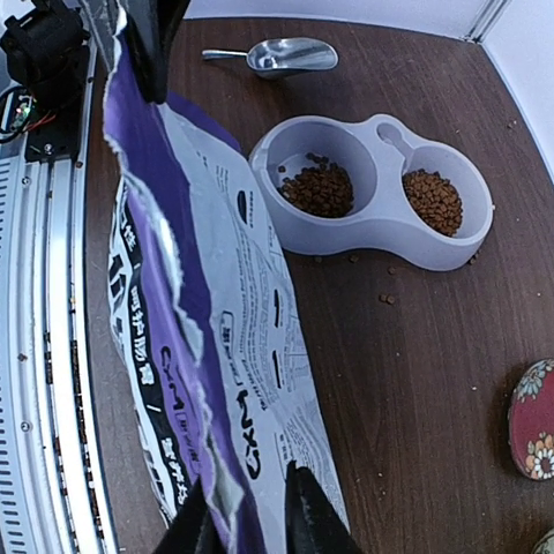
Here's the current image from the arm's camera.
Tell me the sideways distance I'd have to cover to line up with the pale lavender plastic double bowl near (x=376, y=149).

Close to 0.138 meters right.

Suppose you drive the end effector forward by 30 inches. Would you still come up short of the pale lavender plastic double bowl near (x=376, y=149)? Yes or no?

No.

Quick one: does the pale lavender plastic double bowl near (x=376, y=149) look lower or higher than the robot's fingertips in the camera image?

The pale lavender plastic double bowl near (x=376, y=149) is higher in the camera image.

